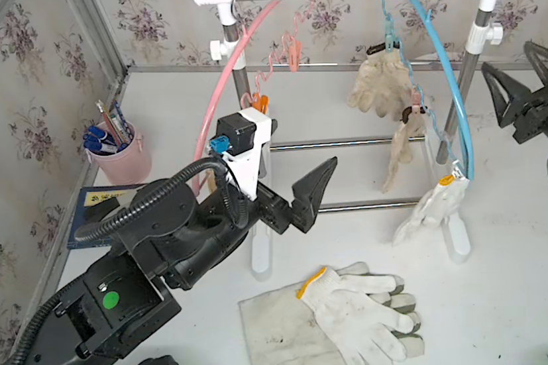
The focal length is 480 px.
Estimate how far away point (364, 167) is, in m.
1.07
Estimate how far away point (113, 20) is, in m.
1.16
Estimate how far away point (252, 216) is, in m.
0.51
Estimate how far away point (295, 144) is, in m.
1.07
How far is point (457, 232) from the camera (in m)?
0.91
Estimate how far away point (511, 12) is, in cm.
118.3
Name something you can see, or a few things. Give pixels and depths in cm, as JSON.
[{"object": "pink metal pen bucket", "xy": [135, 154], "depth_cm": 93.7}, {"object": "blue pens in bucket", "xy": [113, 136], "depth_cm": 97.8}]
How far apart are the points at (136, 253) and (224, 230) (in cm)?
10.2
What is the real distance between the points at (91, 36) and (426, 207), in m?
0.88
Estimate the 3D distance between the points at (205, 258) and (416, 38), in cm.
89.9
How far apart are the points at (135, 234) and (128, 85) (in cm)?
89.7
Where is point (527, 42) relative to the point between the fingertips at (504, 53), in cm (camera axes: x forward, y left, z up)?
0.0, -2.8, 1.4
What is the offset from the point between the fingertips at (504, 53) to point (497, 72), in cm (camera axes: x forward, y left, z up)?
-3.5, 2.1, -2.6
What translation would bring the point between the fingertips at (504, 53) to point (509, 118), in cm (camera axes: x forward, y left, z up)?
-4.5, 1.0, -8.1
